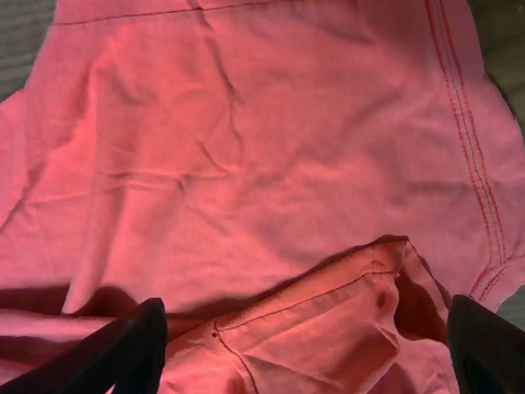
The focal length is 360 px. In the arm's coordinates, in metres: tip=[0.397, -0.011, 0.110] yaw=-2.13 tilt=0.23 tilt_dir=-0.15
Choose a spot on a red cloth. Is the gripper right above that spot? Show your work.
Red cloth: at (228, 136)
Spot straight below the gripper: (323, 210)
Error right in the image ≈ -0.058 m
Error up in the image ≈ 0.043 m
Image right, in the arm's axes = (cos(yaw), sin(yaw)) = (cos(-2.13), sin(-2.13)) = (-0.531, -0.848)
Image up, in the arm's axes = (-sin(yaw), cos(yaw)) = (0.848, -0.531)
Move = error right × image right + error up × image up = -0.058 × (-0.531, -0.848) + 0.043 × (0.848, -0.531) = (0.067, 0.026) m
New position = tip + move = (0.397, -0.011) + (0.067, 0.026) = (0.464, 0.015) m
Distance to move = √(0.067² + 0.026²) = 0.072 m
Lined up (within 0.02 m)? 0.072 ≥ 0.02, so no
